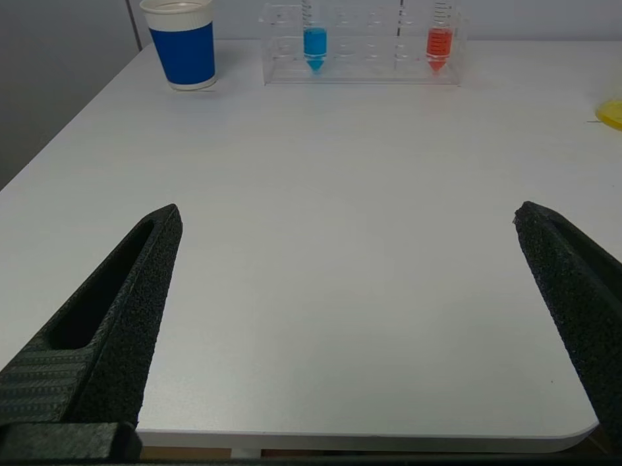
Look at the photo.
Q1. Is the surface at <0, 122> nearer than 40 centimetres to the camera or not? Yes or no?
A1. no

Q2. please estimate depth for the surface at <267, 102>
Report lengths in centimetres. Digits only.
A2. 48.5

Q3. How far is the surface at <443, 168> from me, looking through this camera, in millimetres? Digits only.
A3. 375

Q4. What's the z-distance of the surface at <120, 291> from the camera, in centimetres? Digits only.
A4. 8.8

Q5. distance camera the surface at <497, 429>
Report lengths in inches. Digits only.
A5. 8.1

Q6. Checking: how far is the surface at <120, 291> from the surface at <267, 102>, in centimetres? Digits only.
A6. 42.9

